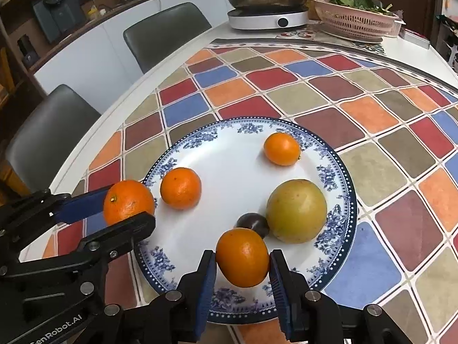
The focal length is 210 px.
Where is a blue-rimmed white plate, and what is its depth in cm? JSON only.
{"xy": [238, 177], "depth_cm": 21.2}
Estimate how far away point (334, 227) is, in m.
0.16
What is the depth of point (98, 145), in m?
0.31
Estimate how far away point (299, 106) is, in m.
0.26
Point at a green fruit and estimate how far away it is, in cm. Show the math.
Pixel: (297, 205)
Edges: (296, 179), (296, 243)
Size in pixels = 243 - 179 = 64 px
Real size ≈ 4.7 cm
Depth = focal length × real size / size in pixels = 210 × 4.7 / 64 = 15.4 cm
